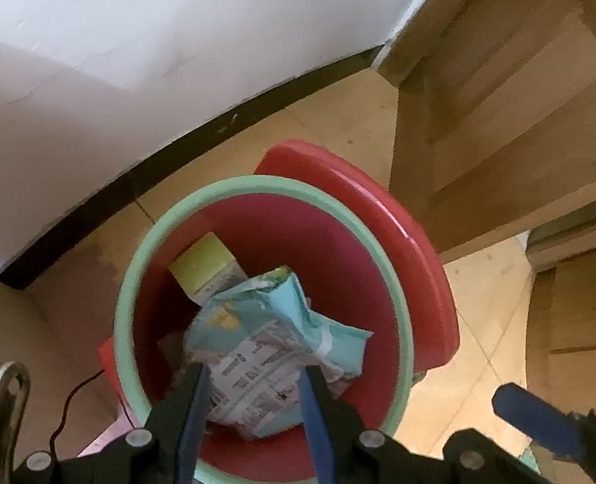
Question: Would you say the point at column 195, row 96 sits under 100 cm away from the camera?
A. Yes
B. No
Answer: A. Yes

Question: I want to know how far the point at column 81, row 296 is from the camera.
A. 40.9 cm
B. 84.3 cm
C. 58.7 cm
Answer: C. 58.7 cm

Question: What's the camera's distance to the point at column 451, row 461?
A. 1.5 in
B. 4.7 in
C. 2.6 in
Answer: C. 2.6 in

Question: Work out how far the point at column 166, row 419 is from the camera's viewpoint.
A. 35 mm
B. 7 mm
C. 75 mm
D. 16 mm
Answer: C. 75 mm

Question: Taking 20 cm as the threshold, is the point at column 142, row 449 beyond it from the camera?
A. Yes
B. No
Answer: B. No

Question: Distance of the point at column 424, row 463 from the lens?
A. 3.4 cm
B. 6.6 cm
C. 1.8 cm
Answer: B. 6.6 cm

